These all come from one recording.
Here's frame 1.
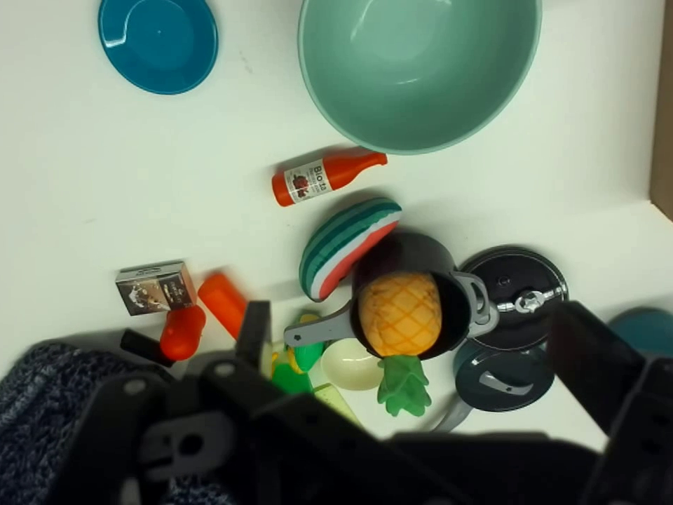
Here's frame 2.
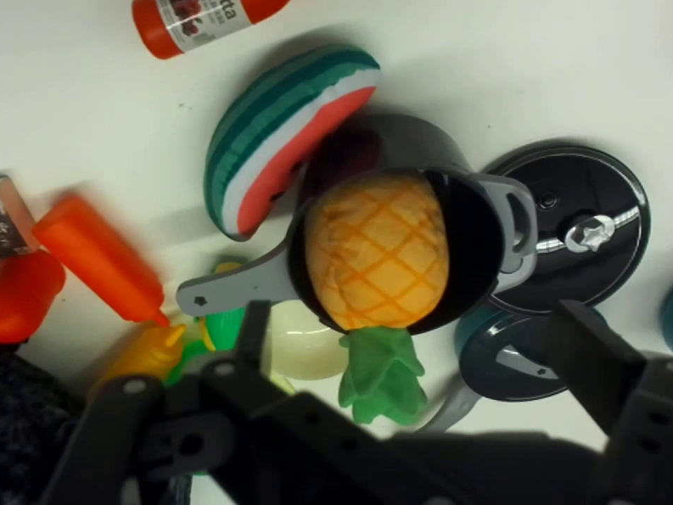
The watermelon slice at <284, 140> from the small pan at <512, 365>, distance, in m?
0.263
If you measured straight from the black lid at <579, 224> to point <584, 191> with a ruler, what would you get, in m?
0.022
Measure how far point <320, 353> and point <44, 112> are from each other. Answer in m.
0.245
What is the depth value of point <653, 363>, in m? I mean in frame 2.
0.122
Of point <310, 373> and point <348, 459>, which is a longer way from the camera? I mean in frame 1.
point <310, 373>
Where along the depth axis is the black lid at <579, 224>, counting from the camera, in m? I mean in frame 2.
0.330
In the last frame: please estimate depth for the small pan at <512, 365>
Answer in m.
0.410
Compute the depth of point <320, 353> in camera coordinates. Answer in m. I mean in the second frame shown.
0.391
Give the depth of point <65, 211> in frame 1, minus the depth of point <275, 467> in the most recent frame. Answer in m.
0.420
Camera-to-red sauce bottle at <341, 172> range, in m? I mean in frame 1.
0.477
